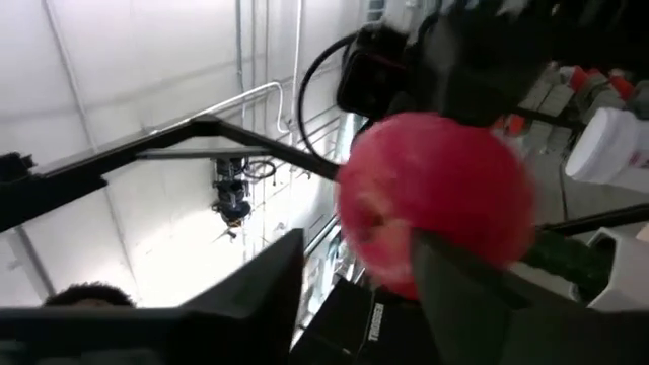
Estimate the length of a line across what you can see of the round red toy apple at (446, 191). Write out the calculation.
Actual size: about 7.0 cm
Endpoints: (341, 229), (521, 165)
Size in pixels = sqrt((521 - 341)^2 + (229 - 165)^2) = 191 px
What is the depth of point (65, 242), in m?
2.109
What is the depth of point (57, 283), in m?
2.157
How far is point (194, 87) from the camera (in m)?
2.427
